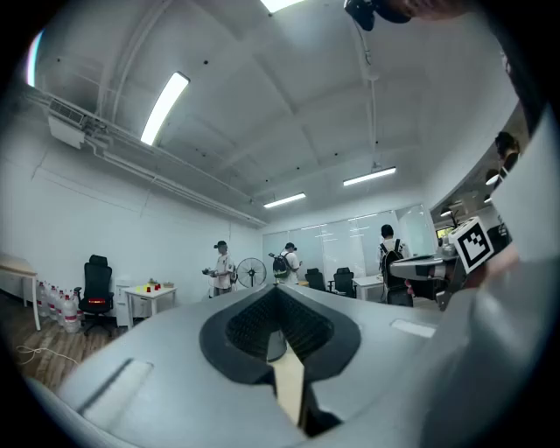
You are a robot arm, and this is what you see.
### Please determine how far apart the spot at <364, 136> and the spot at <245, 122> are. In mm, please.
2838 millimeters.

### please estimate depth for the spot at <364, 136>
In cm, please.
258.3 centimeters.

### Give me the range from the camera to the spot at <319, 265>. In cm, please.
391.4 centimeters.

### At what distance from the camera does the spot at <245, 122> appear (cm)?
229.3 centimeters.

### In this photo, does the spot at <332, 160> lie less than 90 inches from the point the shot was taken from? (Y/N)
N.

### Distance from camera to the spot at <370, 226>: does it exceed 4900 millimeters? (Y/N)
N.

